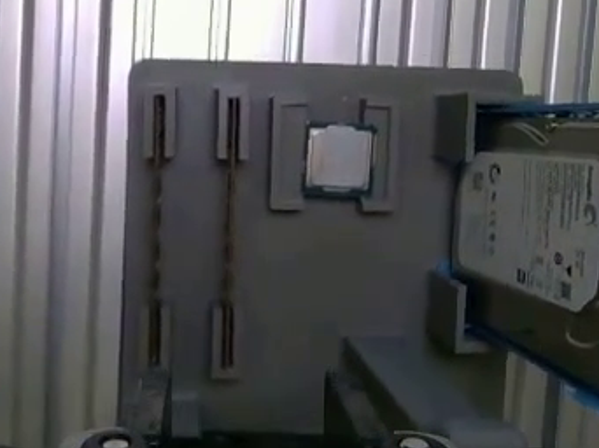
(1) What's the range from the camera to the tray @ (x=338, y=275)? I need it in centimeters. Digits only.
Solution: 36.3
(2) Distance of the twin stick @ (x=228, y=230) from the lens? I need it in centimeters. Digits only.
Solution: 35.6
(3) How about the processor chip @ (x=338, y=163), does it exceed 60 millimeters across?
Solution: No
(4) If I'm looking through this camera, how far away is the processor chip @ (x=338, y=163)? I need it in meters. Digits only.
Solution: 0.348
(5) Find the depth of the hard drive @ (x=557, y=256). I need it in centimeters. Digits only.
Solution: 27.0
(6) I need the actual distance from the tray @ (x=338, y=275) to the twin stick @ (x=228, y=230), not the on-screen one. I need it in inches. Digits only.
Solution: 2.5
